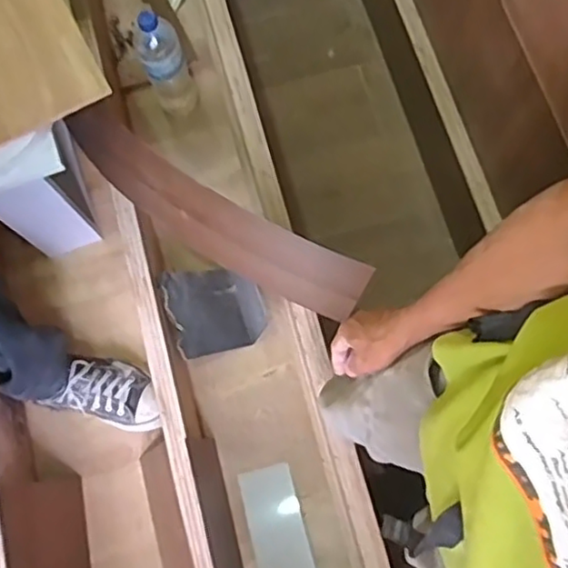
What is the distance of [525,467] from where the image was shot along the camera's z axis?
350 millimetres

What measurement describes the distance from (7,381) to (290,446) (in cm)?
48.3

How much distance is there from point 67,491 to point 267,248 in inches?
21.95

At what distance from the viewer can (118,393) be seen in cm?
113.0

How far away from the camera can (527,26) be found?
39.44 inches

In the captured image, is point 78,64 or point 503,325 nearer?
point 503,325

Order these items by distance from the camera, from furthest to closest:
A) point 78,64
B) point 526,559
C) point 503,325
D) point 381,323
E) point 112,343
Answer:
point 112,343 → point 78,64 → point 381,323 → point 503,325 → point 526,559

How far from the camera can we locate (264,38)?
5.116 feet

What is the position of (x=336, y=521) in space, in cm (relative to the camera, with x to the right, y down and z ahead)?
(8.8, 39.7, 109.2)

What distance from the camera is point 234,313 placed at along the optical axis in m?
1.184

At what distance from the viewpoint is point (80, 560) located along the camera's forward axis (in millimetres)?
1098

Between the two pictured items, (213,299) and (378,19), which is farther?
(378,19)

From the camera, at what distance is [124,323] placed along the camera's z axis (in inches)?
48.78

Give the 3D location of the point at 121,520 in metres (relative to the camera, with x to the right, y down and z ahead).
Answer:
(-0.282, 0.409, 1.119)

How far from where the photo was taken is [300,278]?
101.0 cm

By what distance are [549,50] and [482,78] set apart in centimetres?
22.4

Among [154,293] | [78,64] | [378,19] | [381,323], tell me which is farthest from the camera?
[378,19]

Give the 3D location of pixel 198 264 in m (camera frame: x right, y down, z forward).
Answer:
(-0.163, -0.038, 1.226)

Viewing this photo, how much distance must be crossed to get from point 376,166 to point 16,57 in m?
0.858

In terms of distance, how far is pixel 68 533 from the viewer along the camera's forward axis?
1094 millimetres

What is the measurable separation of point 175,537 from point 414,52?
1.086 m

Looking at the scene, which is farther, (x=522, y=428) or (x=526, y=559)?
(x=526, y=559)

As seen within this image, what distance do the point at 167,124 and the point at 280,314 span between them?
1.503 ft
